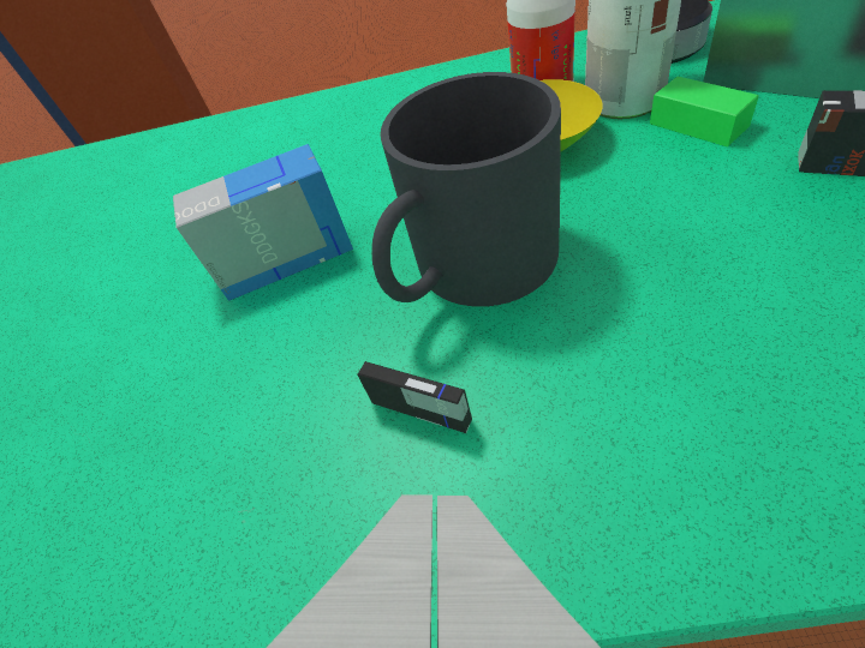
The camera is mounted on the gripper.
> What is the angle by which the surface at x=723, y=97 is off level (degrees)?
Approximately 0 deg.
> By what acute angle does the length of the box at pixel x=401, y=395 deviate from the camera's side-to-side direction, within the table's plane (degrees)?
Approximately 24 deg.
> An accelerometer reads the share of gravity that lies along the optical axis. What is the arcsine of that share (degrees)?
Approximately 49 deg.
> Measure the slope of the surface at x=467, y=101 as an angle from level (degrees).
Approximately 90 deg.
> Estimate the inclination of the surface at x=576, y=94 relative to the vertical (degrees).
Approximately 35 deg.
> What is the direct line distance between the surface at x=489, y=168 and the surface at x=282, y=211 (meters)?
Approximately 0.159 m.
